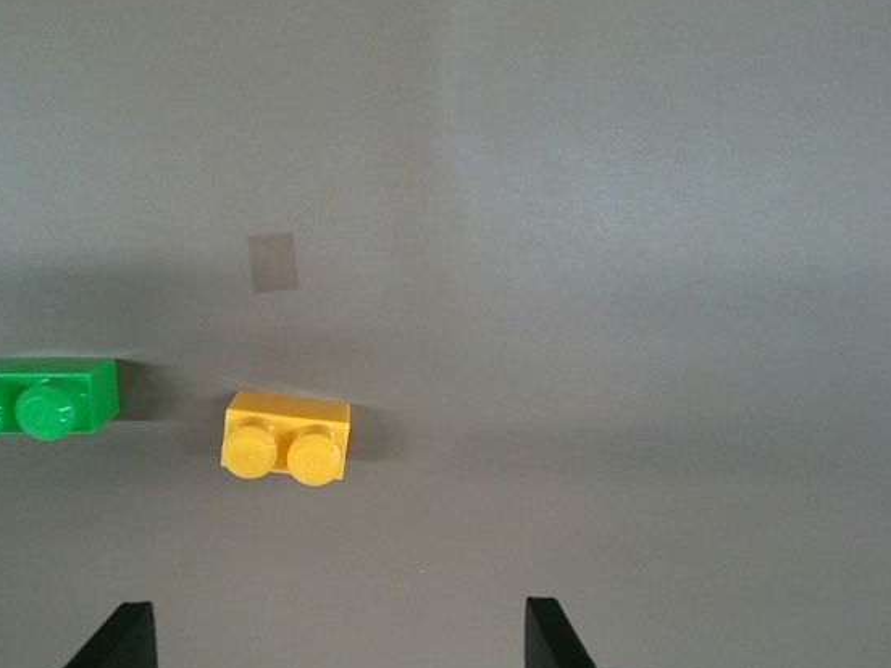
Q: If the green brick at (49,399) slid into the yellow block at (275,433), which way would the yellow block at (275,433) get knocked from the camera's view, right or left?
A: right
Q: If this photo were flipped top to bottom, which half would the yellow block at (275,433) appear in, left or right?
A: left
Q: If the green brick at (49,399) must end up exactly halfway across the photo, which way does it travel, right or left?
A: right
